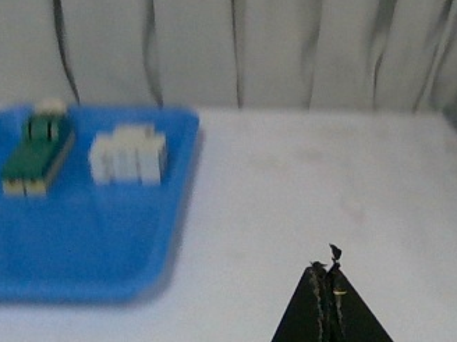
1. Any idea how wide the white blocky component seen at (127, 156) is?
Approximately 3.2 inches
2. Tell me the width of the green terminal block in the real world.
Approximately 1.9 inches
